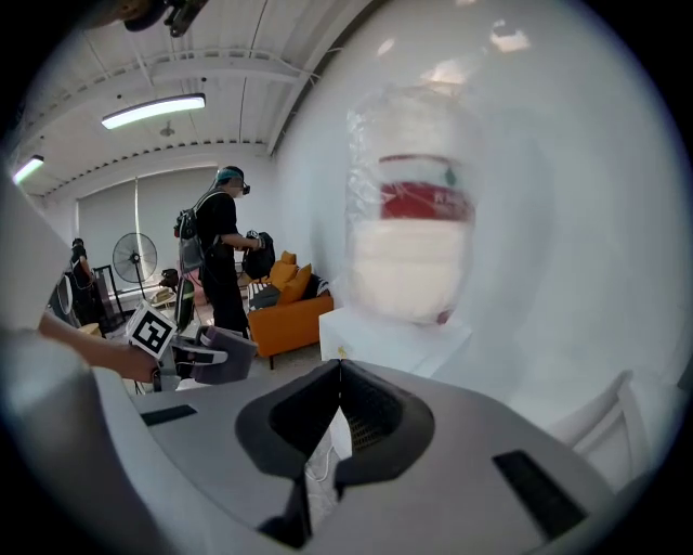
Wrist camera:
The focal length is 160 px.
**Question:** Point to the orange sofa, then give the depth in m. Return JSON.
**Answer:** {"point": [287, 309], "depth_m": 1.163}

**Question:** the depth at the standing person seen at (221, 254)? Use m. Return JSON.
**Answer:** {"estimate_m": 0.943}

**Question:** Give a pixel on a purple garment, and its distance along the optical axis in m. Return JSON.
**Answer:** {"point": null, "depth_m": null}

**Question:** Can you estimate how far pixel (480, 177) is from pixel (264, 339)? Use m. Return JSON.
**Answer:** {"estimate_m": 1.480}

